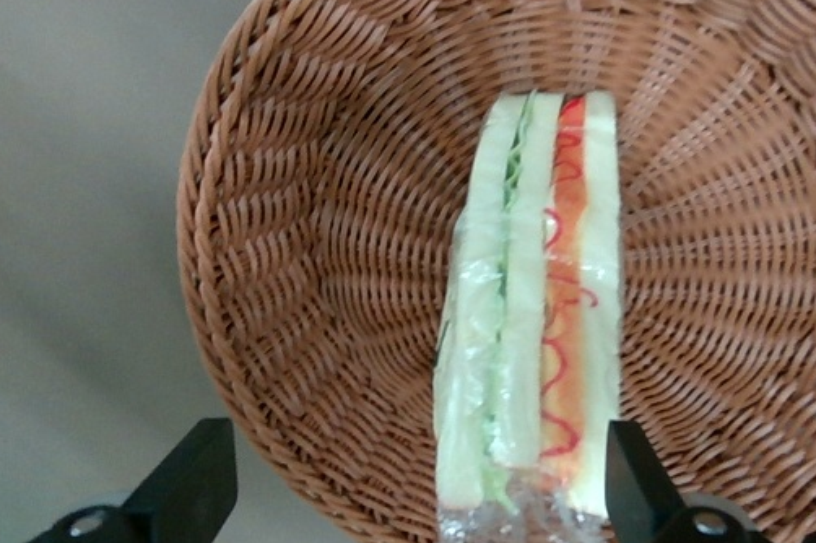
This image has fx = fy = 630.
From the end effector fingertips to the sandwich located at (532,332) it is 1.6 inches.
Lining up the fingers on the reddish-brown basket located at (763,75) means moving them 4.9 inches to the right and 3.8 inches up.
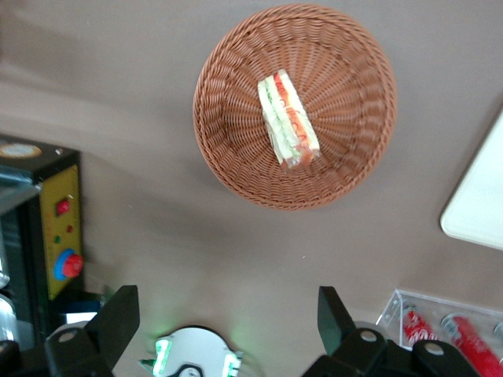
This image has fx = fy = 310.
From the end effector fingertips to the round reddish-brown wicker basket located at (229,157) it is 14.1 inches.
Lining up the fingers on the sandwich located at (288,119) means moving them 2.4 inches to the right and 4.2 inches up.
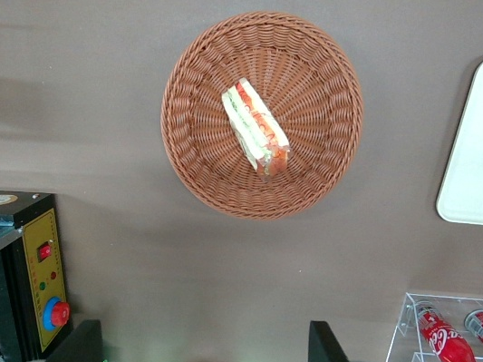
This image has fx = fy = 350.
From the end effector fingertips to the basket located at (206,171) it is 16.8 inches.
